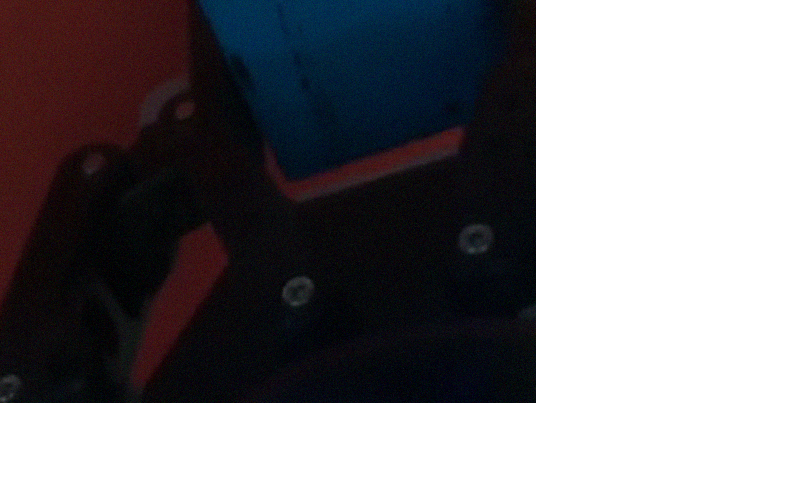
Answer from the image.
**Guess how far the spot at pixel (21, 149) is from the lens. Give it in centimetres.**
32.3 centimeters

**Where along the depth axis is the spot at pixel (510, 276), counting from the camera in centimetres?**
13.9 centimeters

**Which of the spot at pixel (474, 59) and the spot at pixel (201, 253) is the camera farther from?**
The spot at pixel (201, 253)

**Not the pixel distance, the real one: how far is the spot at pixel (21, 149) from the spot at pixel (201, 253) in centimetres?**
5.9 centimeters

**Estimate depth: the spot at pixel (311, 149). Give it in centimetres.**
22.0 centimeters

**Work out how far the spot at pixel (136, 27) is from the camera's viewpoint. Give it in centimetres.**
30.6 centimeters

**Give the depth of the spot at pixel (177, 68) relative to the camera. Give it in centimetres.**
31.3 centimeters

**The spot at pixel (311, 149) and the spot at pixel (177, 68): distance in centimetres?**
10.1 centimeters

